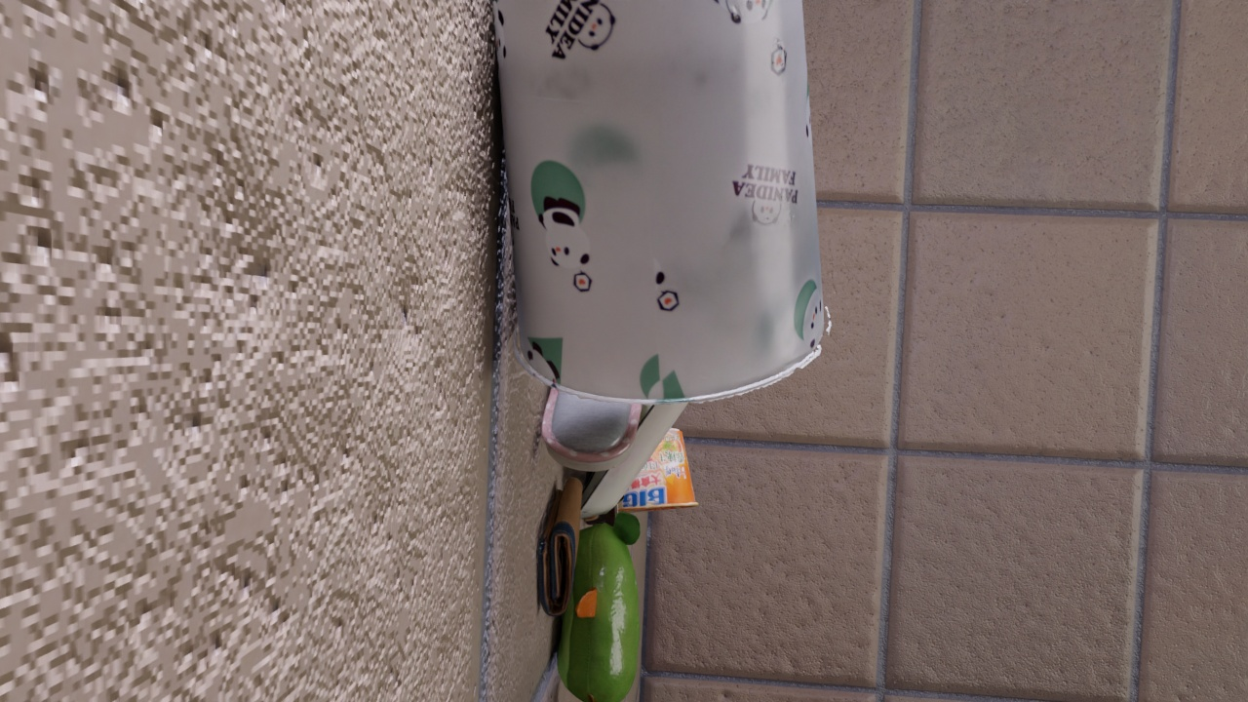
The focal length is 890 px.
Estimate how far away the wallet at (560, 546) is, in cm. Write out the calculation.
Edges: (571, 476), (553, 616)
True span ~ 13.7 cm
Apparent span = sqrt((571 - 553)**2 + (616 - 476)**2) = 141 px
Distance = focal length * true span / apparent span = 890 * 13.7 / 141 = 86.5 cm
